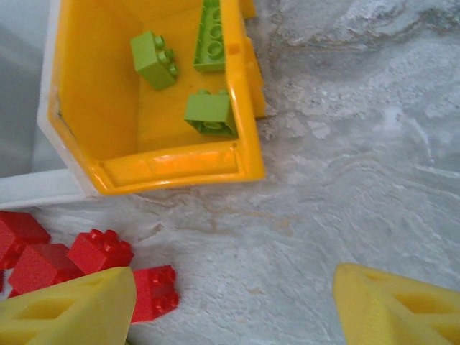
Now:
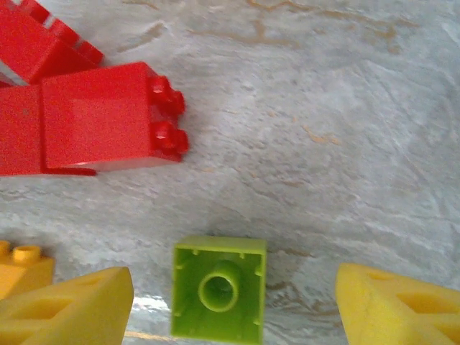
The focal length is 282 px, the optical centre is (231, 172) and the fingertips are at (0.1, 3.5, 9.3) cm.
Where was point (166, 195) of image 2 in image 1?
[169, 330]
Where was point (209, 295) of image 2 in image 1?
out of view
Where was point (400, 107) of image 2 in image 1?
[297, 269]
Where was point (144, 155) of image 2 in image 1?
[149, 320]
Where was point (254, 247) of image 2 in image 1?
out of view
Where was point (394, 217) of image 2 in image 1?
[302, 341]
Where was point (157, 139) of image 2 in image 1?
[157, 308]
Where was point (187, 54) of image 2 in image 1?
[175, 241]
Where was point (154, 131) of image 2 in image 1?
[154, 304]
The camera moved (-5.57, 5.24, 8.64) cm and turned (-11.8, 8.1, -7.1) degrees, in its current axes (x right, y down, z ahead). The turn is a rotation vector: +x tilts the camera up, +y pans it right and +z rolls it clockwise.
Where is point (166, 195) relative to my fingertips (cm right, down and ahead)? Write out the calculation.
Same point in image 1: (169, 330)
Lens distortion: small
With the camera's turn undone = (169, 330) rotated by (11.8, -8.1, 7.1) degrees = (118, 255)
Disparity in y = 255 − 195 = 60 px
Pixels from centre = 255 − 172 = 83 px
Depth = (focal length × move down − pixels from centre × move ahead) ÷ disparity = (282 × 5.24 − 83 × 8.64) ÷ 60 = (1477.68 − 717.12) ÷ 60 = 760.56 ÷ 60 = 12.7 cm
Right of the camera = (x − centre x) × depth ÷ focal length = (166 − 231) × 12.7 ÷ 282 = -2.9 cm
Down from the camera = (y − centre y) × depth ÷ focal length = (195 − 172) × 12.7 ÷ 282 = 1.0 cm
From the fingertips = (right, down, depth) − fingertips = (-2.9, 1.0, 12.7) − (0.1, 3.5, 9.3) = (-3.0, -2.5, 3.4) cm
Would closing now pinch that exact spot? no
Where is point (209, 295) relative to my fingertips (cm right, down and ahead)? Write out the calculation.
Same point in image 1: out of view, so can't triangulate
Estimated depth ≈ 10.3 cm
Right of the camera = (x − centre x) × depth ÷ focal length = (209 − 231) × 10.3 ÷ 282 = -0.8 cm
Down from the camera = (y − centre y) × depth ÷ focal length = (295 − 172) × 10.3 ÷ 282 = 4.5 cm
From the fingertips = (right, down, depth) − fingertips = (-0.8, 4.5, 10.3) − (0.1, 3.5, 9.3) = (-0.9, 1.0, 1.0) cm
Would closing now pinch that exact spot? maybe
